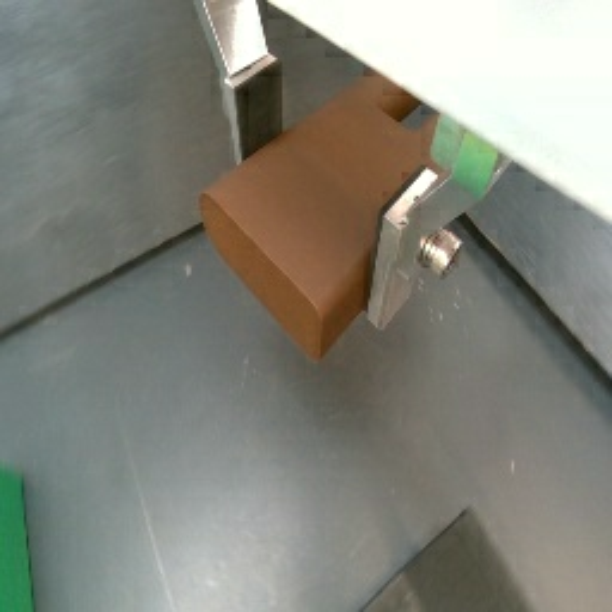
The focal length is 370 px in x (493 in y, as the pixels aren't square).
Query: Report the depth value at the spot at pixel 500,584. Reply in plain English.
Result: I'd say 14.7 centimetres.
Query: Please tell me whether the spot at pixel 414,295 or the spot at pixel 233,455 is farther from the camera. Reply in plain English.
Result: The spot at pixel 414,295 lies farther out.
Query: i need the depth for the spot at pixel 376,333
Reply in plain English.
Result: Close to 23.7 centimetres.
Query: Kindly provide the distance between the spot at pixel 515,340 and the spot at pixel 457,486. Reply in plain English.
Result: 8.4 centimetres
Query: Depth reading at the spot at pixel 457,486? Reply in plain English.
Result: I'd say 19.8 centimetres.
Query: please estimate depth for the spot at pixel 515,340
Reply in plain English.
Result: I'd estimate 23.3 centimetres.
Query: distance between the spot at pixel 233,455 and the spot at pixel 500,584? Reply in plain English.
Result: Around 13.3 centimetres, point to point.
